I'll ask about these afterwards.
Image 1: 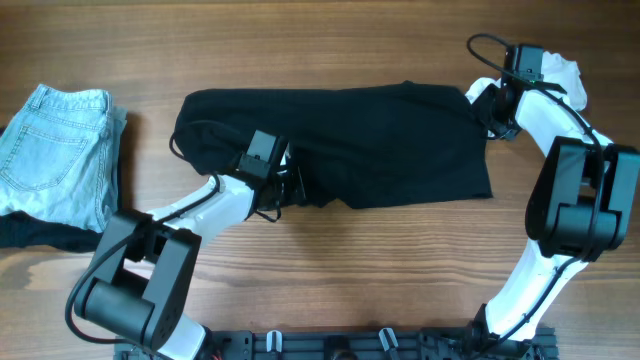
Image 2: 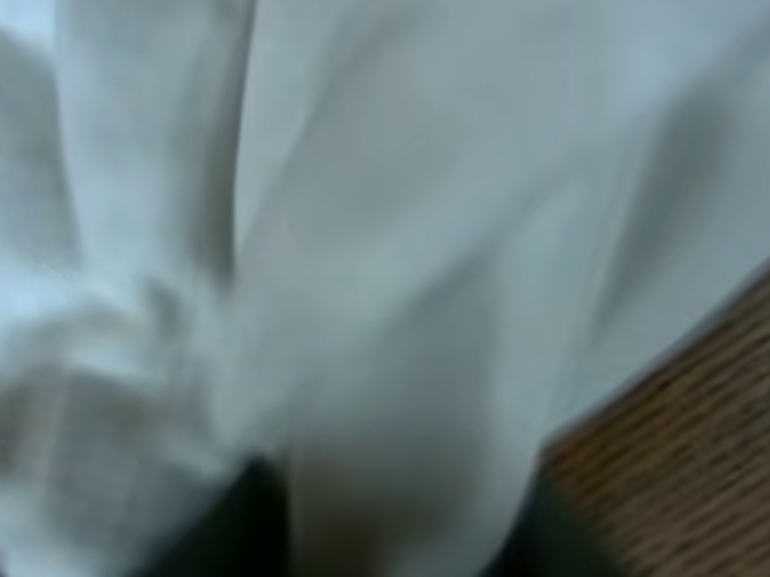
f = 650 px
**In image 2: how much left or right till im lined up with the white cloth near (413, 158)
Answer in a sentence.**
It's 0.4 cm right.

